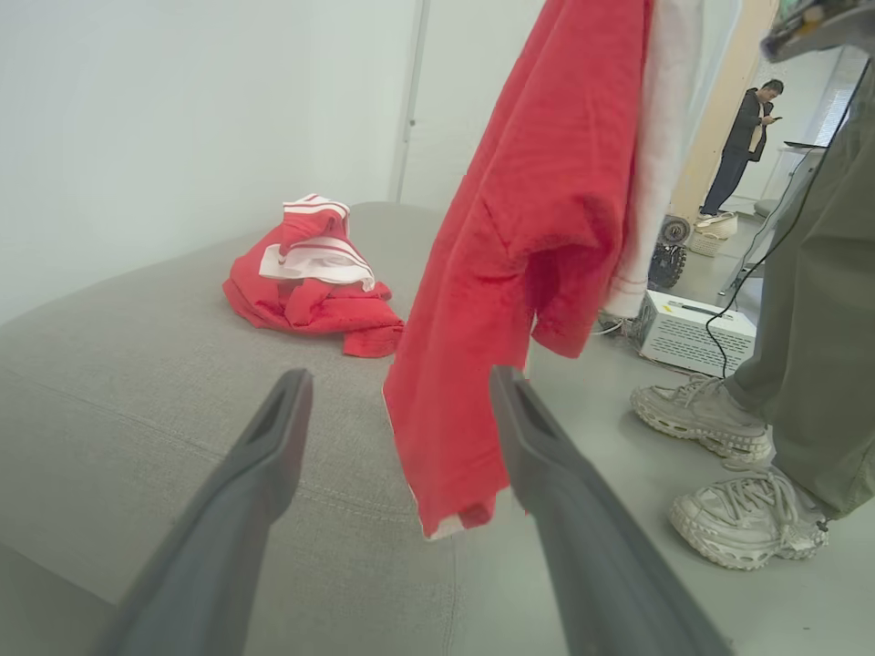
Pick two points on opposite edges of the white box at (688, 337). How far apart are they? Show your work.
Physical size ~ 20.1 cm
Endpoints: (680, 368), (698, 302)
Size in the image = sqrt((698 - 680)**2 + (368 - 302)**2) = 68 px
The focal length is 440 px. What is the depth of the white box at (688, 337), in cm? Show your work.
Depth = focal length * physical size / size in the image = 440 * 20.1 / 68 = 130.1 cm
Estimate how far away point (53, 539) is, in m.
0.365
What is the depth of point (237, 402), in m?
0.390
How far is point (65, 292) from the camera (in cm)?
64.4
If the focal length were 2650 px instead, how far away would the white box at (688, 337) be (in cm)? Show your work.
Depth = focal length * physical size / size in the image = 2650 * 20.1 / 68 = 783.3 cm
